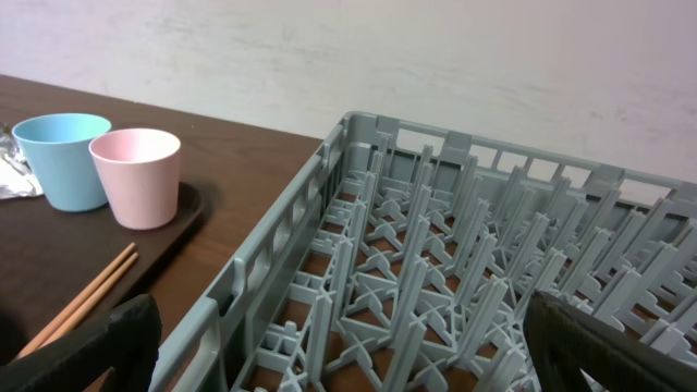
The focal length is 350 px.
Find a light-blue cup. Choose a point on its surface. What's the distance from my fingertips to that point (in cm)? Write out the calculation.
Where the fingertips would meet: pixel (344, 324), depth ≈ 9.5 cm
Light-blue cup: pixel (51, 148), depth ≈ 31.0 cm
Forward = object depth − fingertip depth = 31.0 − 9.5 = 21.5 cm
Right of the fingertips ≈ -26.0 cm
Down from the fingertips ≈ -7.5 cm
Total distance = √(forward² + right² + down²) = √(21.5² + (-26.0)² + (-7.5)²) = 34.6 cm
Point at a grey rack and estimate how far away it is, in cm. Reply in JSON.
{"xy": [366, 297], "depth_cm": 29.8}
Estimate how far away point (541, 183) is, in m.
0.461
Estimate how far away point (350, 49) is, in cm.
54.9
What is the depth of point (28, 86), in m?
0.638
